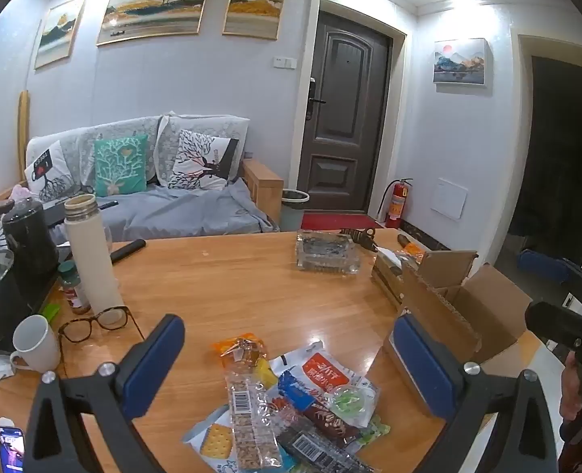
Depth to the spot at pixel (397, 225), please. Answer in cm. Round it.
231 centimeters.

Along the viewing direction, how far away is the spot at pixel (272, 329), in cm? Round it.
40 centimeters.

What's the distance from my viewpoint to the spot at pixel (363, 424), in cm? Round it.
21 centimeters.

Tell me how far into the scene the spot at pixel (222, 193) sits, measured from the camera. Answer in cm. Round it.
141 centimeters.

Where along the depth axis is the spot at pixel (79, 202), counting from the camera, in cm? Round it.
26 centimeters.

